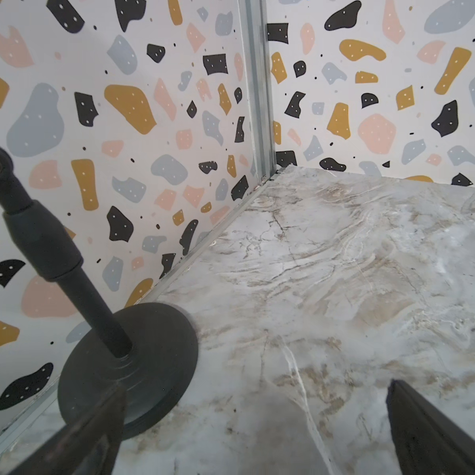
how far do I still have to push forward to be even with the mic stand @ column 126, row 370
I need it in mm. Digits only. 89
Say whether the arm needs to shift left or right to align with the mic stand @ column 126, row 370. left
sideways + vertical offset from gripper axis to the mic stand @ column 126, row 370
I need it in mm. left: 105 and down: 93
